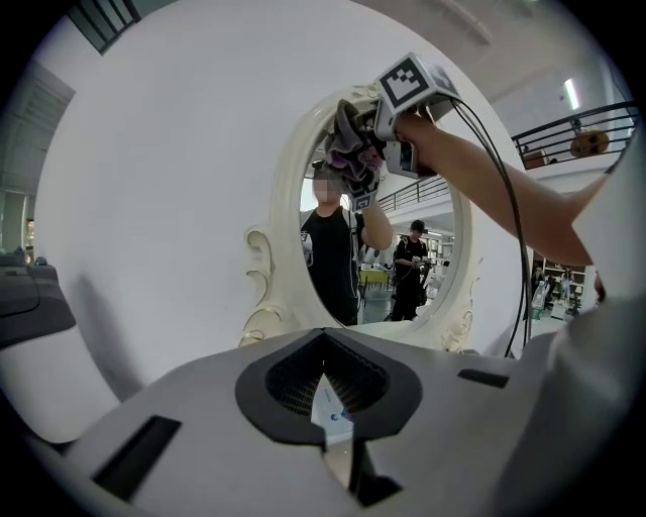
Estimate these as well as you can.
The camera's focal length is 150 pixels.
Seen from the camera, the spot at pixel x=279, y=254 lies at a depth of 22.9 cm.
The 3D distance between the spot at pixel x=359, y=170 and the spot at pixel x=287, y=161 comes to 14.6 cm.
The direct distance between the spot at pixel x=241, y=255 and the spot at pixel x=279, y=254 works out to 6.7 cm.
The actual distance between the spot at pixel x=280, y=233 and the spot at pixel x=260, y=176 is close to 10.5 cm.
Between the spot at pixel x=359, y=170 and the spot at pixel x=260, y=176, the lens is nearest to the spot at pixel x=260, y=176.
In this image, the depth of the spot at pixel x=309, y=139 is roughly 22.4 cm.
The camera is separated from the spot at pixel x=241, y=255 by 23.5 cm.
